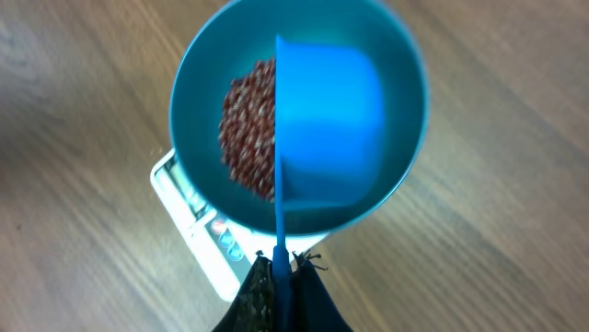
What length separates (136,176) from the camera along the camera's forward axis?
32.2cm

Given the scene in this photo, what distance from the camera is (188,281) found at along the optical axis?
11.83 inches

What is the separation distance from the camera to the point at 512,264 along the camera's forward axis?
0.815ft

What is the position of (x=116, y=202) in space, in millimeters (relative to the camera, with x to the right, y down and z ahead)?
(-191, 41, 324)

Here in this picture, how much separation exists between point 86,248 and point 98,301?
0.189 ft

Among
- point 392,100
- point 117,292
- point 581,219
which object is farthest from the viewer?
point 117,292

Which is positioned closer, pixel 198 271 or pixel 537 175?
pixel 537 175

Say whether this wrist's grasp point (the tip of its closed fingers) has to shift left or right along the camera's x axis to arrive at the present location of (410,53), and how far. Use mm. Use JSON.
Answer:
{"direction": "right", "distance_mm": 71}

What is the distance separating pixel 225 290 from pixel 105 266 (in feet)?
0.478

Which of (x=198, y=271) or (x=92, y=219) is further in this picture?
(x=92, y=219)

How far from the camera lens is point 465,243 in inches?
10.10

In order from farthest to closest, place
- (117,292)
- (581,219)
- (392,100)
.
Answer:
1. (117,292)
2. (581,219)
3. (392,100)

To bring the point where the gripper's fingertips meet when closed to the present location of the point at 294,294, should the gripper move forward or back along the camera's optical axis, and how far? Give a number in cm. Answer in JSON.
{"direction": "back", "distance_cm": 2.0}

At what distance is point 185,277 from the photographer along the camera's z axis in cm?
30.1

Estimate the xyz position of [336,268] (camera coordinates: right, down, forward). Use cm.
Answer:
(4.1, 9.6, 27.5)

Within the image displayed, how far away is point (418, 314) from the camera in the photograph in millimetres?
259

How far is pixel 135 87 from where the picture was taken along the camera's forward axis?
1.088 feet

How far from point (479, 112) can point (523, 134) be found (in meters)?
0.039

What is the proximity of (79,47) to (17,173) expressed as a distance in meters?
0.167

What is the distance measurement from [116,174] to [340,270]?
259mm

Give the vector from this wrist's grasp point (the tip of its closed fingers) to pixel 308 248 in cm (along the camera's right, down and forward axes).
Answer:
(1.5, 3.8, 16.7)

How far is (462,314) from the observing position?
0.827ft

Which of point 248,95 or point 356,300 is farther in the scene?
point 356,300

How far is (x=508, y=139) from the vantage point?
258 mm

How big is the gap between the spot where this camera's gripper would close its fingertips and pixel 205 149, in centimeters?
16.0

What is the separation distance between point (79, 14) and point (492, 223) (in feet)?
1.629

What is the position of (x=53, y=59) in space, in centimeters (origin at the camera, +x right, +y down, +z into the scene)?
(-28.7, -12.7, 35.7)
